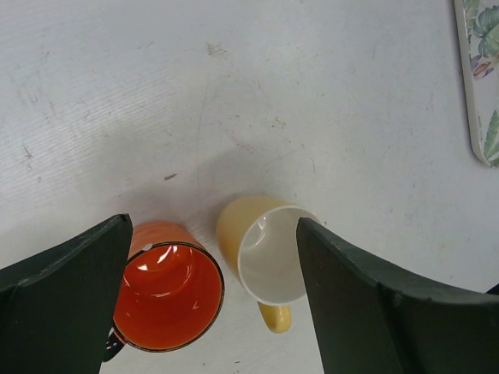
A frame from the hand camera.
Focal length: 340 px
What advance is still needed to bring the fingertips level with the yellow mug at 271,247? 3.8 inches.
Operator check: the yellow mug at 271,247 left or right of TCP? Right.
